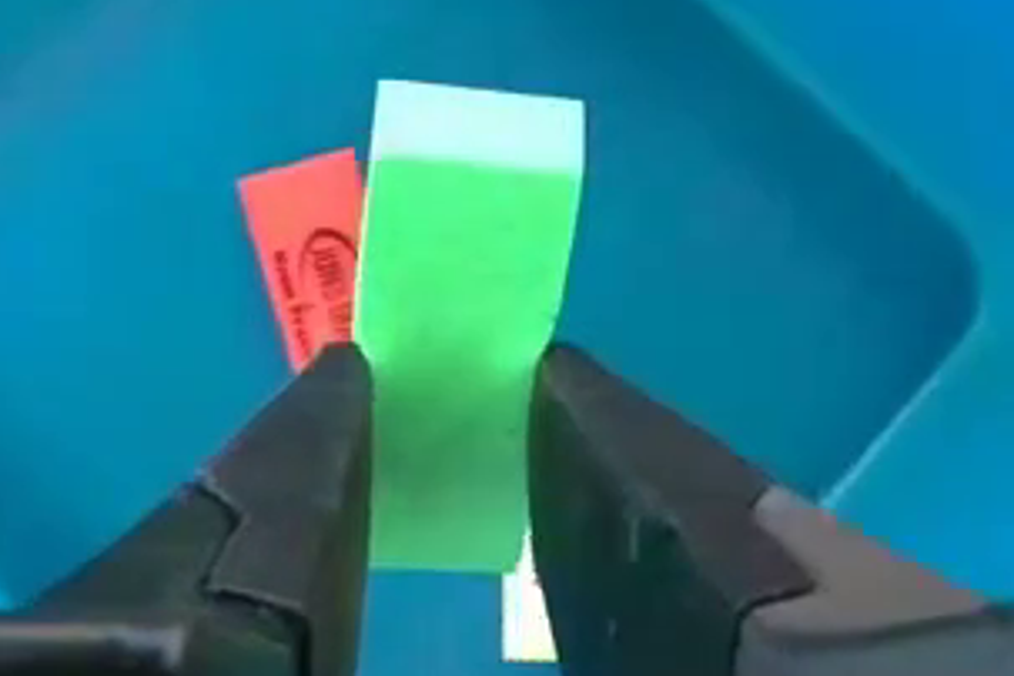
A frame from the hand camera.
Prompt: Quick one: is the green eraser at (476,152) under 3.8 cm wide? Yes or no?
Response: yes

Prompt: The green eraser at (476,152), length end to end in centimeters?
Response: I make the green eraser at (476,152) about 4.4 cm.

